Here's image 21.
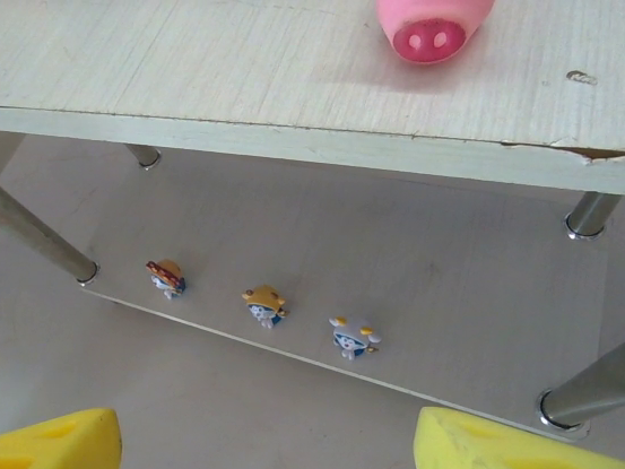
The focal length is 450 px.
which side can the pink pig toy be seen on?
right

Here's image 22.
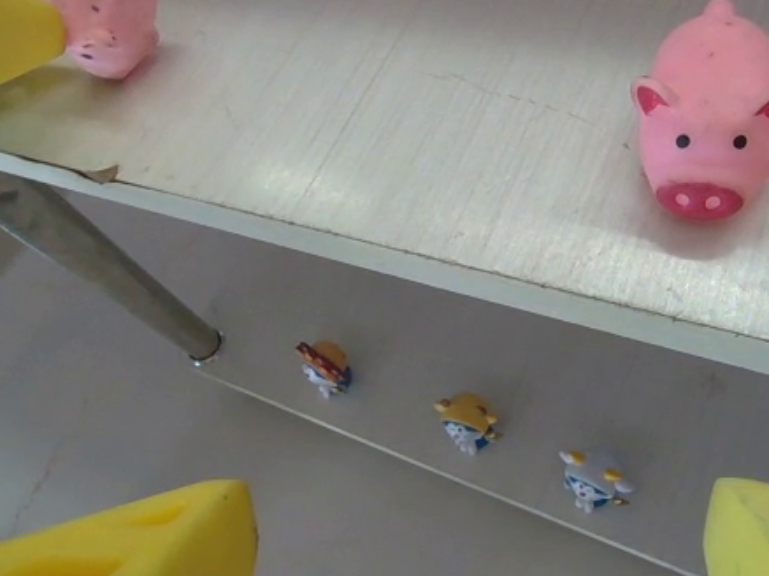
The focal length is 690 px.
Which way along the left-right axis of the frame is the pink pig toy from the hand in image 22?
right

